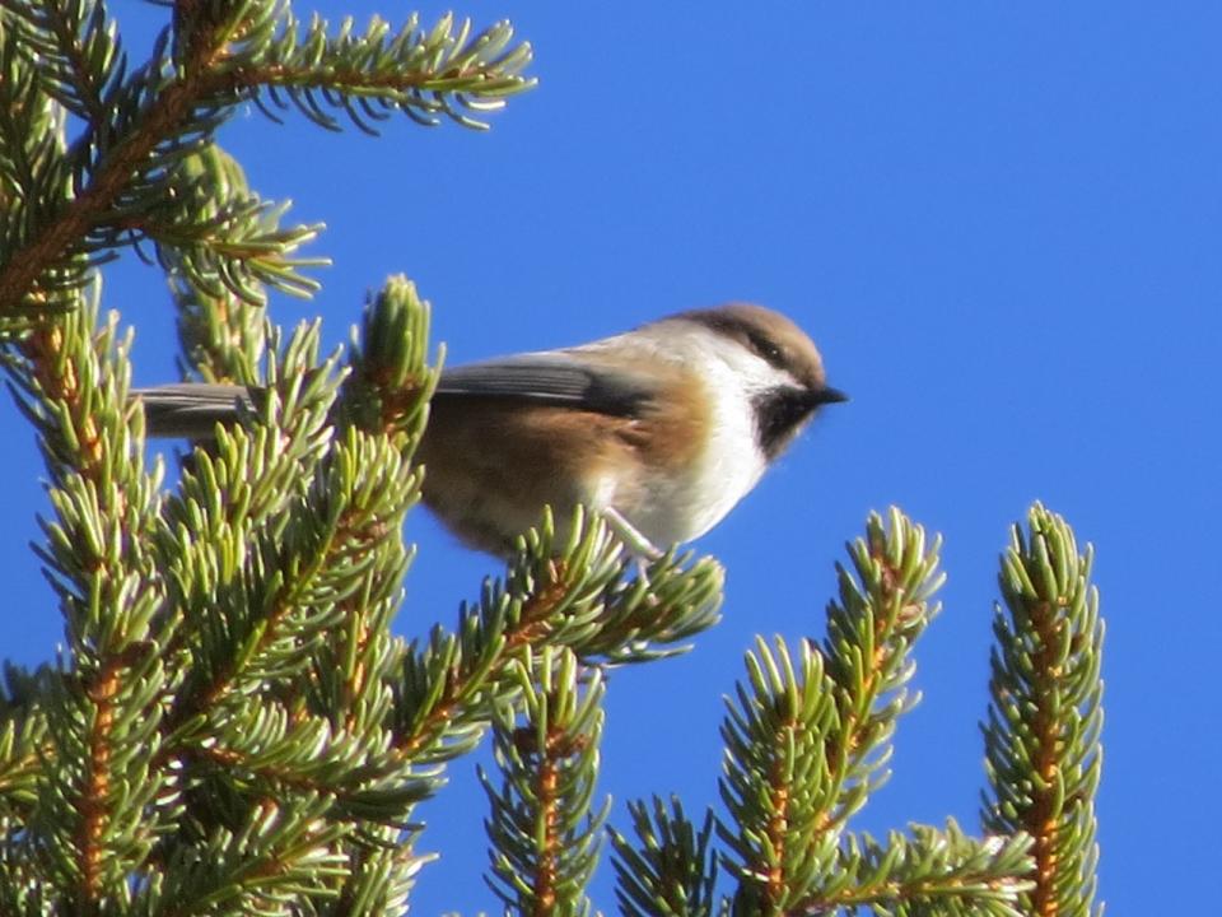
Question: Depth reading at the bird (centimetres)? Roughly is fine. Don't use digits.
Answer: Forty-one centimetres.

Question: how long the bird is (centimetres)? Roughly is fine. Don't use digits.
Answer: Thirteen centimetres.

